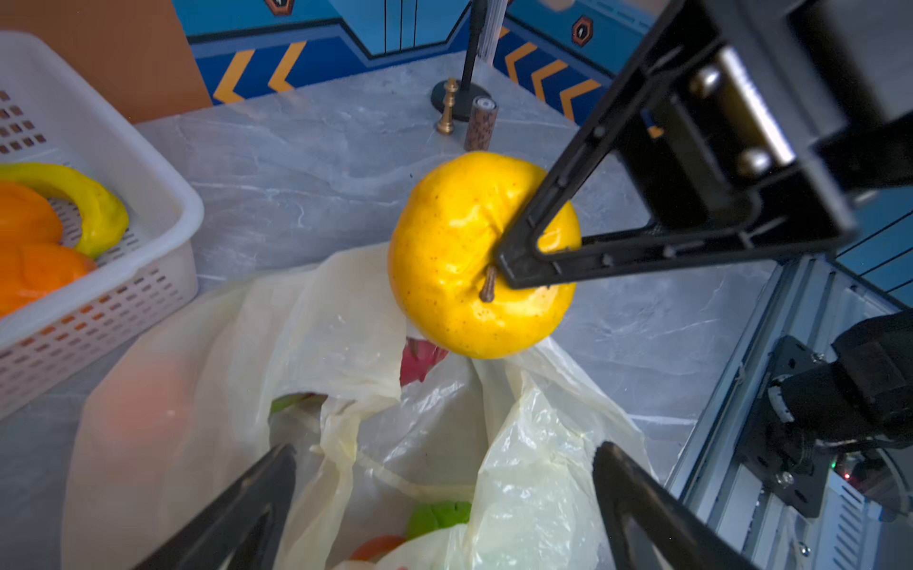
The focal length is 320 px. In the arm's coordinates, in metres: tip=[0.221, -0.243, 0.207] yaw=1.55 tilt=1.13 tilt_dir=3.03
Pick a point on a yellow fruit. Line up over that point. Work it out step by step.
Yellow fruit: pixel (464, 256)
Where the gripper would land: (403, 510)
Error right in the picture: about 0.002 m
Error up in the picture: about 0.053 m
Picture right, in the arm's axes = (cos(yaw), sin(yaw)) = (cos(1.55), sin(1.55)) = (0.021, 1.000)
Picture up, in the arm's axes = (-sin(yaw), cos(yaw)) = (-1.000, 0.021)
Move = error right * picture right + error up * picture up = 0.002 * (0.021, 1.000) + 0.053 * (-1.000, 0.021) = (-0.053, 0.003) m
New position = tip + move = (0.221, -0.243) + (-0.053, 0.003) = (0.168, -0.240) m
Length of the move = sqrt((-0.053)^2 + 0.003^2) = 0.053 m
Lined up already (within 0.02 m)? 0.053 >= 0.02, so no
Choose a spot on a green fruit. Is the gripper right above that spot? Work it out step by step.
Green fruit: pixel (437, 513)
Where the gripper would land: (403, 510)
Error right in the picture: about 0.024 m
Error up in the picture: about -0.004 m
Picture right, in the arm's axes = (cos(yaw), sin(yaw)) = (cos(1.55), sin(1.55)) = (0.021, 1.000)
Picture up, in the arm's axes = (-sin(yaw), cos(yaw)) = (-1.000, 0.021)
Move = error right * picture right + error up * picture up = 0.024 * (0.021, 1.000) + (-0.004) * (-1.000, 0.021) = (0.005, 0.024) m
New position = tip + move = (0.221, -0.243) + (0.005, 0.024) = (0.226, -0.219) m
Length of the move = sqrt(0.005^2 + 0.024^2) = 0.025 m
Lined up (within 0.02 m)? 0.025 >= 0.02, so no
